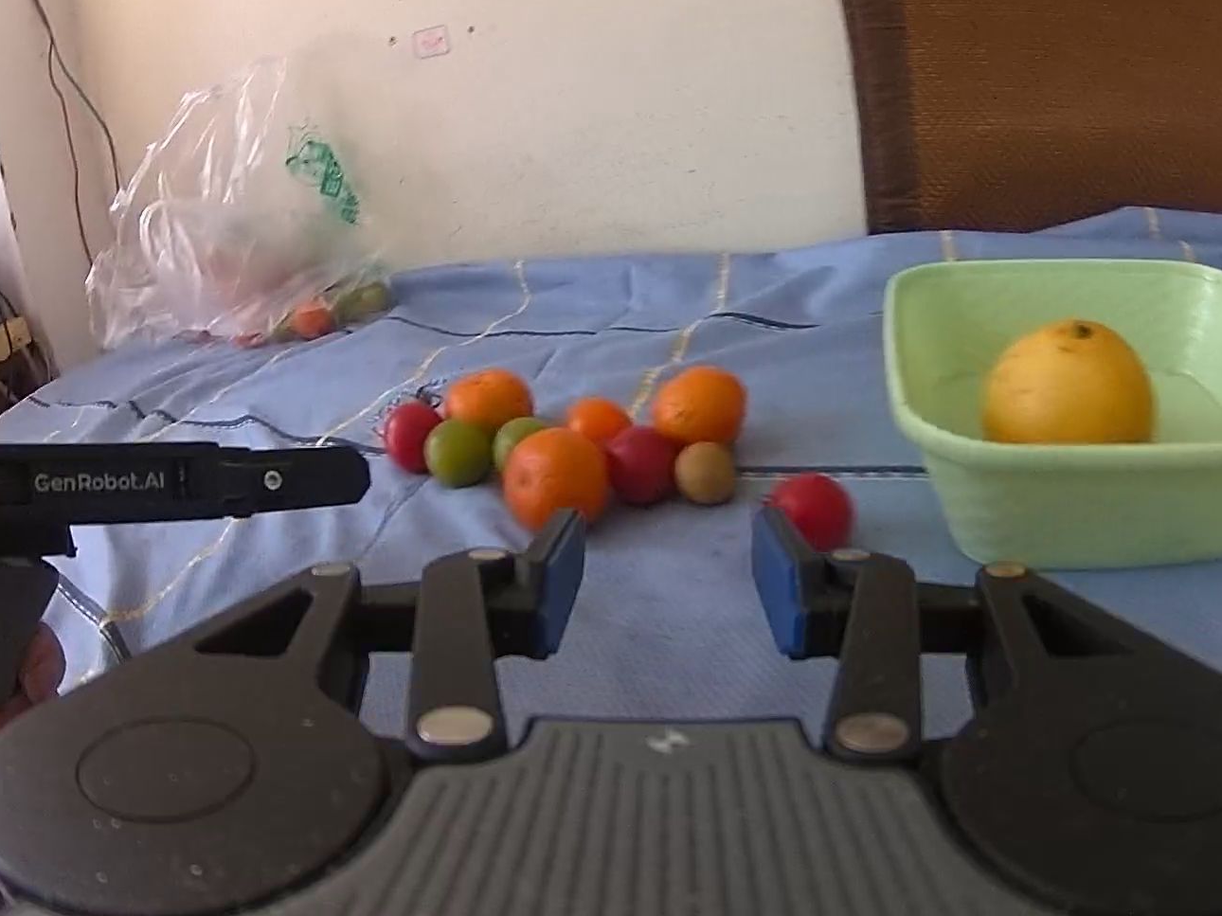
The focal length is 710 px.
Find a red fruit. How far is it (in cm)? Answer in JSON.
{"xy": [813, 503], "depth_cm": 20.5}
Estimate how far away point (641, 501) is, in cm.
25.2
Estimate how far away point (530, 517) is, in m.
0.23
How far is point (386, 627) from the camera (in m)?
0.08
